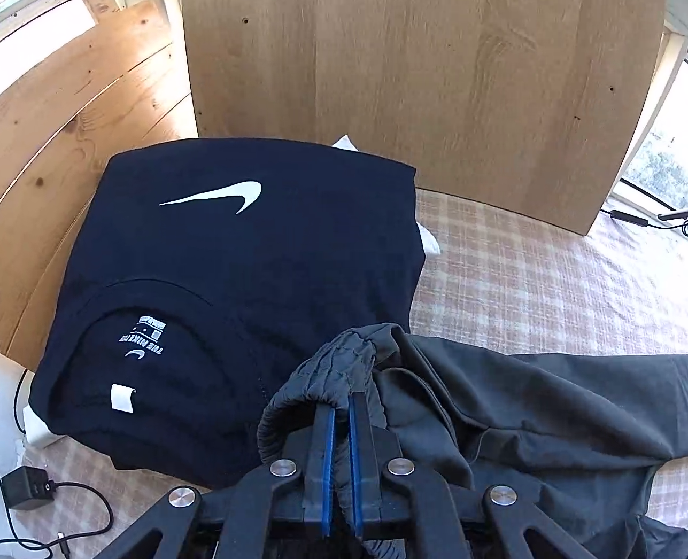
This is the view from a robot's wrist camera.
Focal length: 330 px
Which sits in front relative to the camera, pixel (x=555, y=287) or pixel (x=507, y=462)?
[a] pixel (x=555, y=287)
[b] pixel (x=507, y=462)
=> b
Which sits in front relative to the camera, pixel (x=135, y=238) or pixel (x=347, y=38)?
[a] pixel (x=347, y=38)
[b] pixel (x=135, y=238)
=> b
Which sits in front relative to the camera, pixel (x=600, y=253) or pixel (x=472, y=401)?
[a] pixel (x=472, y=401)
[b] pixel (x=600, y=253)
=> a
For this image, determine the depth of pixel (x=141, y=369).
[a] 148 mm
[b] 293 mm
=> a
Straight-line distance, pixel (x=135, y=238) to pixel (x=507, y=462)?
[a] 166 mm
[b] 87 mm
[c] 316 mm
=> c
